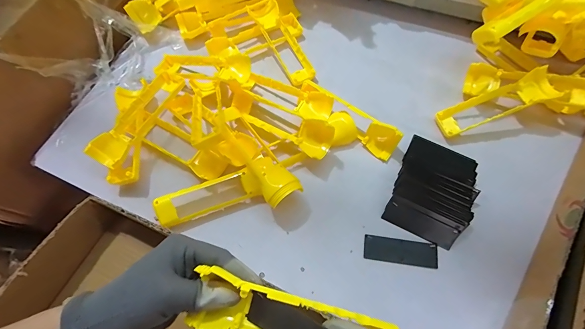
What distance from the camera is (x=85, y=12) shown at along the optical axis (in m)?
0.461

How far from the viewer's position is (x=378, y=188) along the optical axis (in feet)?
1.361

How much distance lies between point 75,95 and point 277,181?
1.255 feet

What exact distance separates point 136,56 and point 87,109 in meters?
0.123

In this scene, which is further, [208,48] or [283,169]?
[208,48]

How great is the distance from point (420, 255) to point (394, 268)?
1.50 inches

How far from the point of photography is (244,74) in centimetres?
44.4

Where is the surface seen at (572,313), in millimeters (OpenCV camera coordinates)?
(255, 136, 269)

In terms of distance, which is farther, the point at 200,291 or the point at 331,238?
the point at 331,238

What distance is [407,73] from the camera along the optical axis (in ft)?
1.632

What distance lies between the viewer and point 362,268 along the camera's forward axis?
14.71 inches

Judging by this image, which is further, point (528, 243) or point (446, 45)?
point (446, 45)

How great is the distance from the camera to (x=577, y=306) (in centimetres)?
26.7

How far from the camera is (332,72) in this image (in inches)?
20.19

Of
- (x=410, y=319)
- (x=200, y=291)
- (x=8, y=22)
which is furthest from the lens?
(x=8, y=22)

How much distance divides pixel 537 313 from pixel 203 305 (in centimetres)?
32.7

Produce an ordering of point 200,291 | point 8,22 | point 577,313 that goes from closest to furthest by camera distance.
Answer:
point 200,291 → point 577,313 → point 8,22

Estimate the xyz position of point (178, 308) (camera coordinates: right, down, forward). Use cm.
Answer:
(-8.6, 10.9, 22.3)

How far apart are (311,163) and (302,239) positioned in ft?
0.357

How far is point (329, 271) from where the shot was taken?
0.374 meters

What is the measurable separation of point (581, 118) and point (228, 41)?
0.573m

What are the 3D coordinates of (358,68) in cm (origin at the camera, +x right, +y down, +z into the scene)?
(11.4, -16.7, 51.2)

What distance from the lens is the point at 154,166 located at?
17.24 inches
